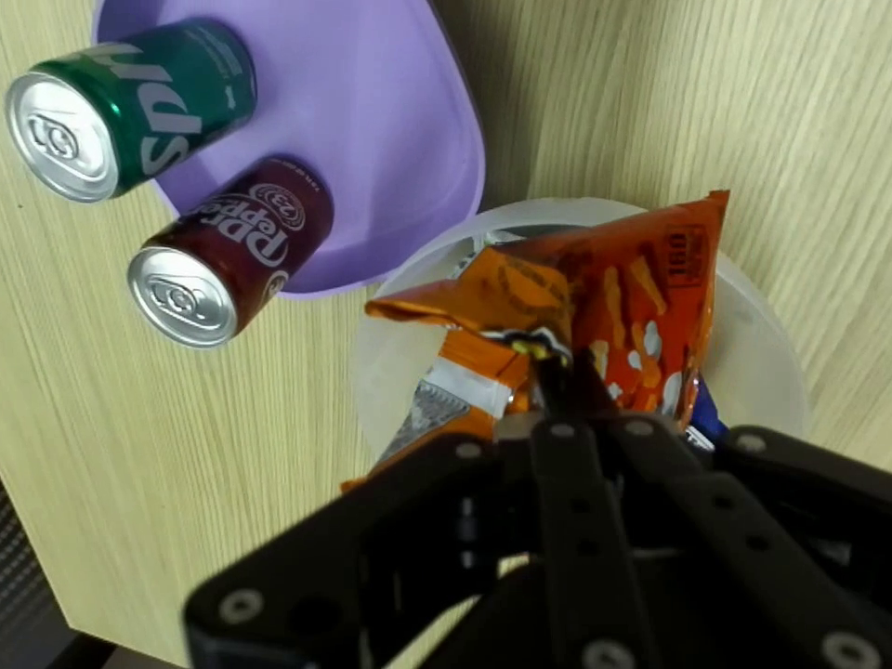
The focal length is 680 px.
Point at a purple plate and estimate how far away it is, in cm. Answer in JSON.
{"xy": [364, 110], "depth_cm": 34.0}
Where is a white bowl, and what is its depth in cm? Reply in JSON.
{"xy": [753, 368], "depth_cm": 33.1}
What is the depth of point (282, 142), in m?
0.363
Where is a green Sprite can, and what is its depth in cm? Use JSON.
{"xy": [117, 108], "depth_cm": 26.3}
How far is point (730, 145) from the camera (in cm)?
30.3
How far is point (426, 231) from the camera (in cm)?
35.8
